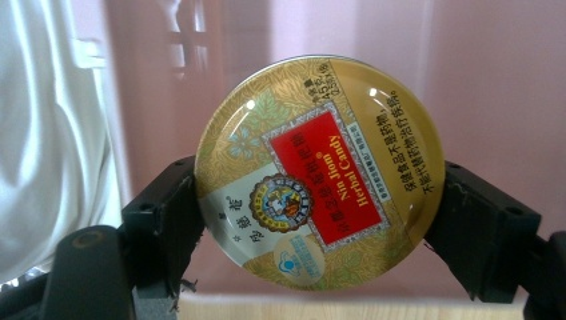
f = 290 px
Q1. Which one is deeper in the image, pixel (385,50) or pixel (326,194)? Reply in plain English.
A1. Pixel (385,50) is the more distant one.

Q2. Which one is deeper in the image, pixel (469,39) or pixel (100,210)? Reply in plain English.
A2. Pixel (100,210) is the more distant one.

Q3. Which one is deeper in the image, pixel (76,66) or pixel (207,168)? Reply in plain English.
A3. Pixel (76,66) is the more distant one.

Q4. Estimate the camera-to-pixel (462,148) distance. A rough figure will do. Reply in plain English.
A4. The depth is 21 centimeters.

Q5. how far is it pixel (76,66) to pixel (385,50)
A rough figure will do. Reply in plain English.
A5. Around 22 centimeters.

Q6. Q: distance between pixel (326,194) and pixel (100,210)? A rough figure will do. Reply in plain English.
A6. That's roughly 25 centimeters.

